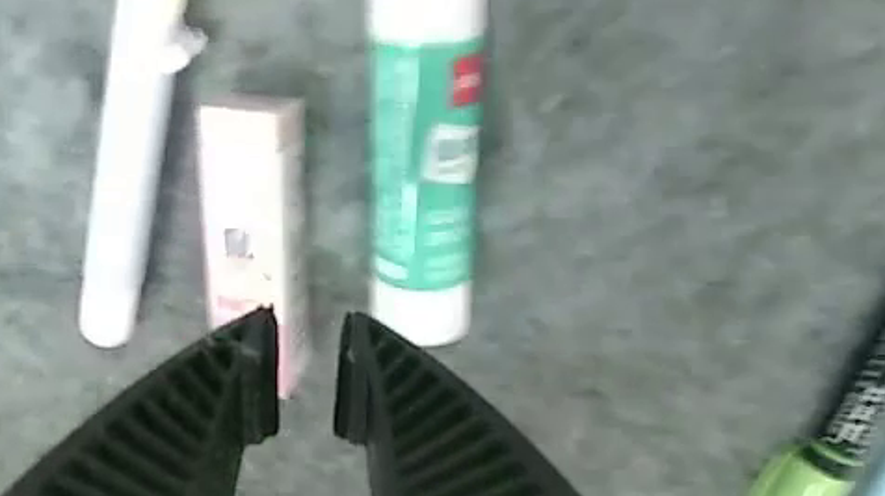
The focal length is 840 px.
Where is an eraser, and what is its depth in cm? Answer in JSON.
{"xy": [251, 216], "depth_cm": 15.9}
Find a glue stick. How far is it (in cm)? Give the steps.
Pixel: (428, 123)
Edge pixels: (369, 127), (478, 127)
Size in pixels = 478 − 369 = 109 px
True size ≈ 2.0 cm
Depth = focal length × true size / size in pixels = 840 × 2.0 / 109 = 15.4 cm
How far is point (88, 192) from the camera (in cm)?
17.5
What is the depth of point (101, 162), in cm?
16.4
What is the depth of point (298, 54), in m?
0.166
